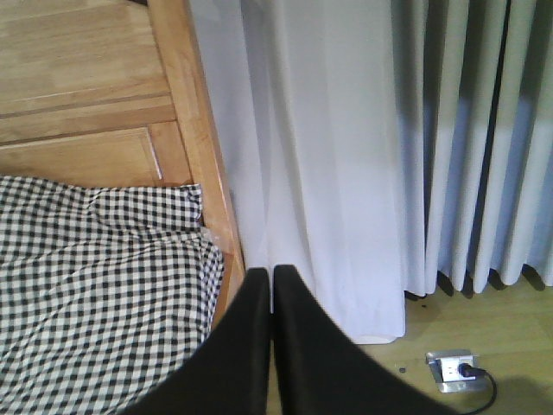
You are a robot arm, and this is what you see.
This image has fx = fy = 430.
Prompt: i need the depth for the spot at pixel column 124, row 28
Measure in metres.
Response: 0.794 metres or so.

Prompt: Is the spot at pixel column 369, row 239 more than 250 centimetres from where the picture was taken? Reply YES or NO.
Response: NO.

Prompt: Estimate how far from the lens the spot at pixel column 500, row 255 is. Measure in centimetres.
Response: Roughly 130.0 centimetres.

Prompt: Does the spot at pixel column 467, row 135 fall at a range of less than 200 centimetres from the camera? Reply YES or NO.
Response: YES.

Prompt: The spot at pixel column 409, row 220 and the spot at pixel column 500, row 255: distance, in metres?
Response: Looks like 0.348 metres.

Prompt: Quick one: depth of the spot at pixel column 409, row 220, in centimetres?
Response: About 118.4 centimetres.

